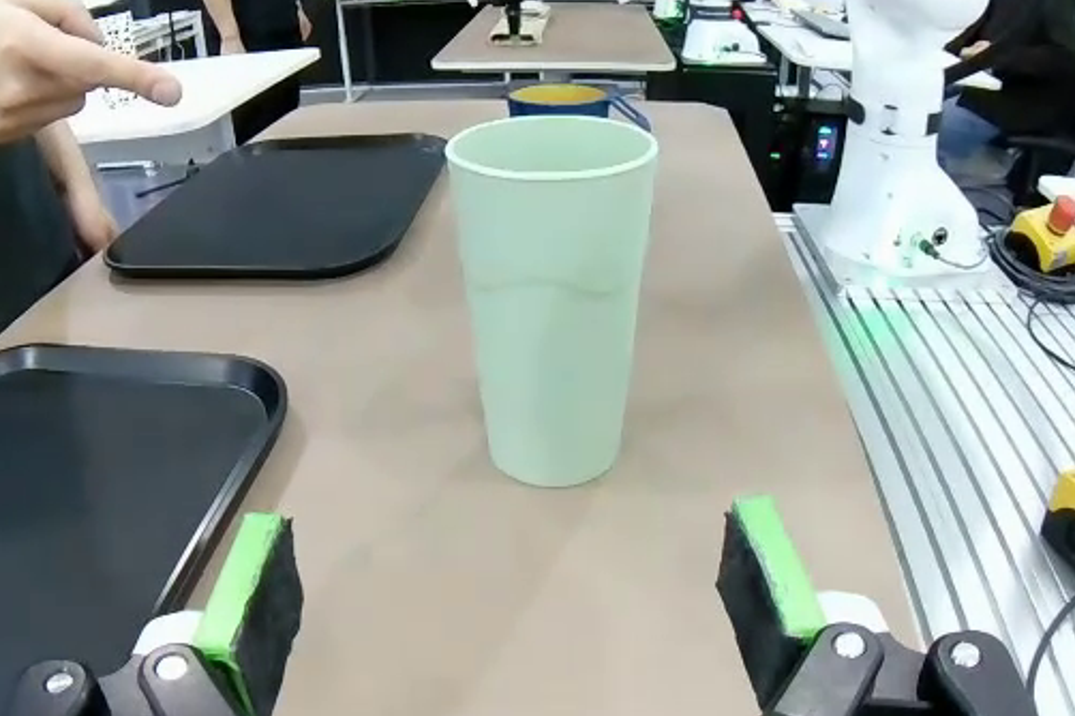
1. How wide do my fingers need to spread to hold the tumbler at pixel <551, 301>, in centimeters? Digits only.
7.3
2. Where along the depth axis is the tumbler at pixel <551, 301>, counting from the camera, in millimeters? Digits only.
311
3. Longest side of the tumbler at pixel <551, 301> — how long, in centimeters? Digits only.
17.3
